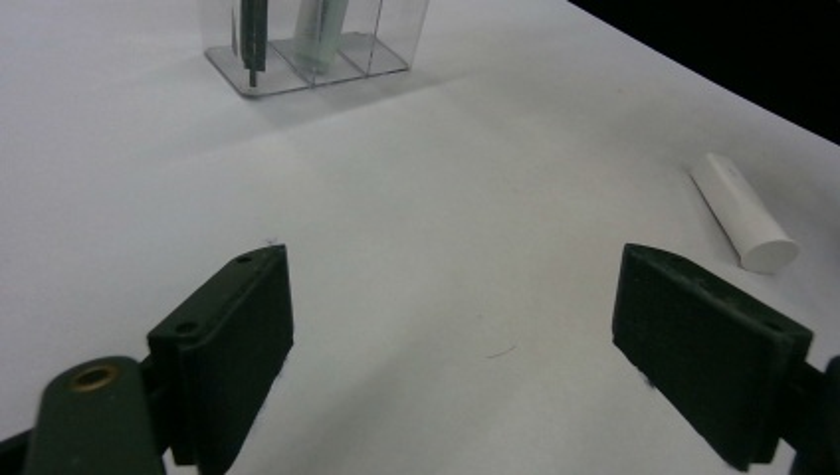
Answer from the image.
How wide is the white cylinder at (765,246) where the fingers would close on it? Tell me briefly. Somewhere near 2.7 cm.
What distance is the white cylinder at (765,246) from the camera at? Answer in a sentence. I'd say 23.7 cm.
